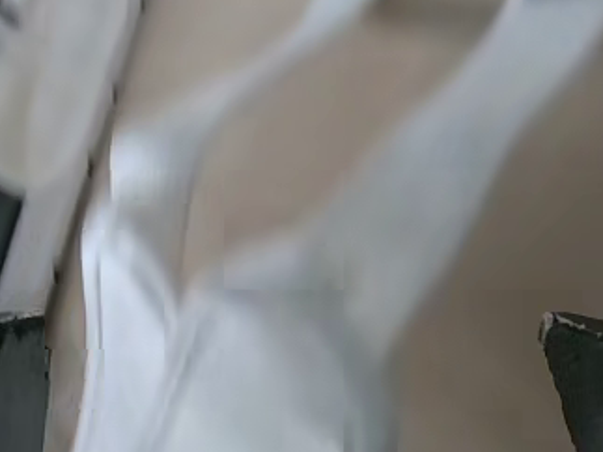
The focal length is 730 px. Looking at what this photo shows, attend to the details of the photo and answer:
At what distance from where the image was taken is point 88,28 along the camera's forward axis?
12.08 inches

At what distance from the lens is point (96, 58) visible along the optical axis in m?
0.309

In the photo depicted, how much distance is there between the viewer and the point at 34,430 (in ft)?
0.285

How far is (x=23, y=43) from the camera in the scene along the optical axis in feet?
0.974

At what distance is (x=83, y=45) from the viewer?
307mm

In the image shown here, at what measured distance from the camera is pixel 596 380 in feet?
0.298

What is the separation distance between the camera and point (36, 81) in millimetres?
302

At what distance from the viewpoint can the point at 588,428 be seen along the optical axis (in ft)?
0.304

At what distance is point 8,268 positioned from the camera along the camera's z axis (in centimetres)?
30.4
